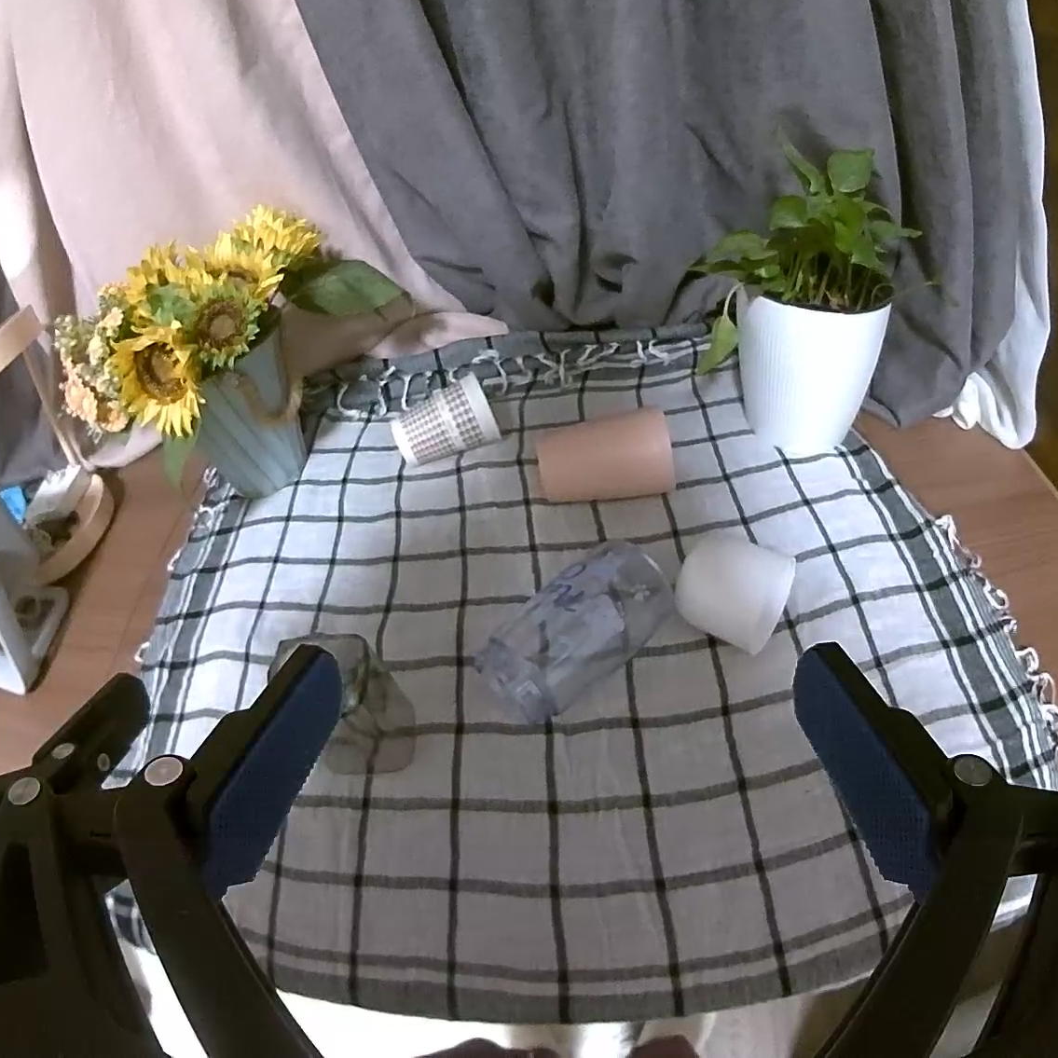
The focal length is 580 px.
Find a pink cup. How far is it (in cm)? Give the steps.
Location: (606, 453)
Edge pixels: (538, 471), (671, 448)
Apparent size = √((671 − 538)² + (471 − 448)²) = 135 px
Physical size ≈ 10.7 cm
Depth = focal length × physical size ÷ apparent size = 580 × 10.7 ÷ 135 = 46.0 cm
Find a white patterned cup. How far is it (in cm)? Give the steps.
Location: (447, 418)
Edge pixels: (395, 443), (489, 404)
Apparent size = √((489 − 395)² + (443 − 404)²) = 102 px
Physical size ≈ 9.5 cm
Depth = focal length × physical size ÷ apparent size = 580 × 9.5 ÷ 102 = 54.0 cm
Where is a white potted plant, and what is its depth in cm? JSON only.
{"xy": [811, 369], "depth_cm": 43.5}
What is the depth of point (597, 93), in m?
0.435
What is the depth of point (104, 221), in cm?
41.6
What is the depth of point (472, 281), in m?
0.658
